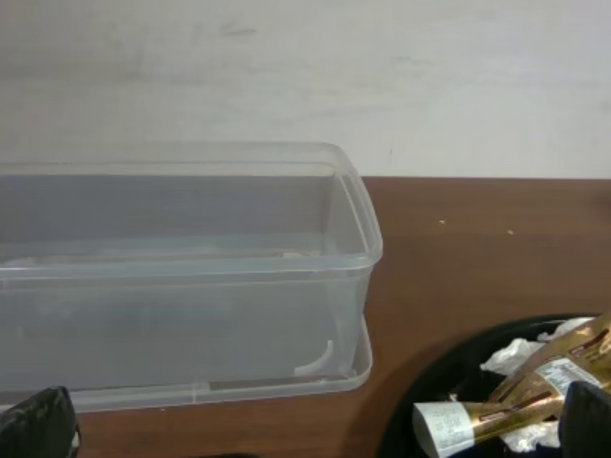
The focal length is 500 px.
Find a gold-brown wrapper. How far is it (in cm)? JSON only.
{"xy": [591, 356], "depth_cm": 30.0}
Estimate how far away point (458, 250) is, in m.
0.487
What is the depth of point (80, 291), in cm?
26.6
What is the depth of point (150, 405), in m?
0.307
